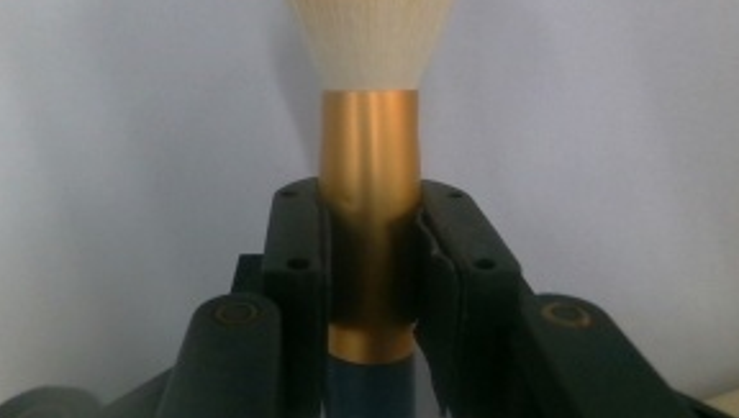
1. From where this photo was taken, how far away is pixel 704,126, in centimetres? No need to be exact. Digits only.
13
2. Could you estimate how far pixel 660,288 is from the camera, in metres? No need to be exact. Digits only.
0.13
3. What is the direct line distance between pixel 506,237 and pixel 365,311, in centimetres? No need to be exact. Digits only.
5
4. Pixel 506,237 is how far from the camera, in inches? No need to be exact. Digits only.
5
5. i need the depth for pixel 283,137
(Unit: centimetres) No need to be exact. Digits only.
12
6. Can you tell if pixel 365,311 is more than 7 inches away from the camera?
No.
